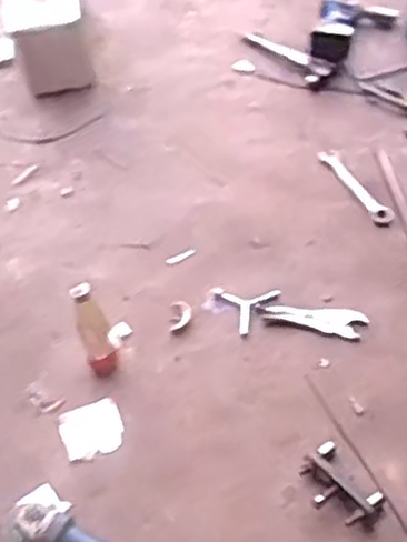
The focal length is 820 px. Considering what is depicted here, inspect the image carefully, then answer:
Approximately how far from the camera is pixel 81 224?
1871 mm

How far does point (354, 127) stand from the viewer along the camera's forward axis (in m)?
2.031

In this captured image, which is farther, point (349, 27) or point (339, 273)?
point (349, 27)

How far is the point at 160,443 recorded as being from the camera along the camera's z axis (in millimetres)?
1567

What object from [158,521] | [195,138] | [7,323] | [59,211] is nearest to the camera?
[158,521]

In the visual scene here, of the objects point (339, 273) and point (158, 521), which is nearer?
point (158, 521)

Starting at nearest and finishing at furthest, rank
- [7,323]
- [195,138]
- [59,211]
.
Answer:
[7,323], [59,211], [195,138]

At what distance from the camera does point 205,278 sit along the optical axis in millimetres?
1741

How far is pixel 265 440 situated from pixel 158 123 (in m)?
0.940

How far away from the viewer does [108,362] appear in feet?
5.418

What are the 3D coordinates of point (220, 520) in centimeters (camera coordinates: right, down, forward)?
(3.1, 44.9, 144.4)

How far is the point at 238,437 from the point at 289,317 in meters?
0.282

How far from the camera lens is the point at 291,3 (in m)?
2.379

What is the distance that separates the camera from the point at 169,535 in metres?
1.433

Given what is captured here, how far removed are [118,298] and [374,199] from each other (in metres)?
0.635

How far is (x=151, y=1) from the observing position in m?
2.267

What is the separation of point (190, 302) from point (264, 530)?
20.09 inches

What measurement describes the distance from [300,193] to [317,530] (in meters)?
0.855

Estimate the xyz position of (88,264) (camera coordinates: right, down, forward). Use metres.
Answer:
(-0.249, -0.011, 1.803)

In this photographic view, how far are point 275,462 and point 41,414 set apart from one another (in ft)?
1.520

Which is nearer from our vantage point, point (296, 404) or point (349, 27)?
point (296, 404)

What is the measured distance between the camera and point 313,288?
5.601 ft

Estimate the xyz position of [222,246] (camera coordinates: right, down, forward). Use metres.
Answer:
(0.044, -0.055, 1.845)
